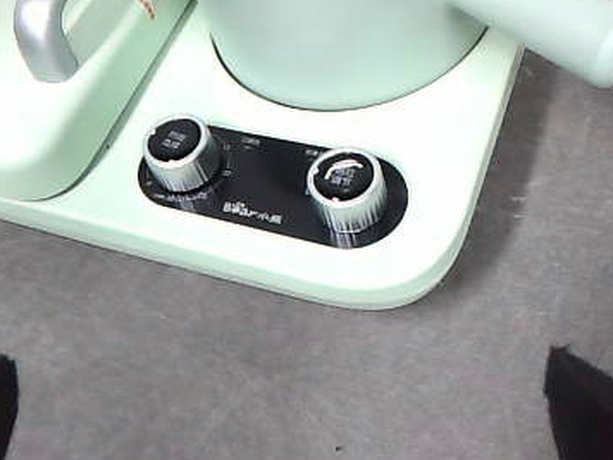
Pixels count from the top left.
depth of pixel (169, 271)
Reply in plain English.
The depth is 414 mm.
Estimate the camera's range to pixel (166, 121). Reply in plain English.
Roughly 368 mm from the viewpoint.
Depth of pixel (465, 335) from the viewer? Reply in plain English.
Roughly 365 mm from the viewpoint.
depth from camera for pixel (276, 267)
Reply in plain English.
It's about 341 mm away.
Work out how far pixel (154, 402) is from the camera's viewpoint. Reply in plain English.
Around 376 mm.
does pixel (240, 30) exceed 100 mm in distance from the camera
yes
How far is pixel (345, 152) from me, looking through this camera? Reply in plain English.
Its depth is about 340 mm.
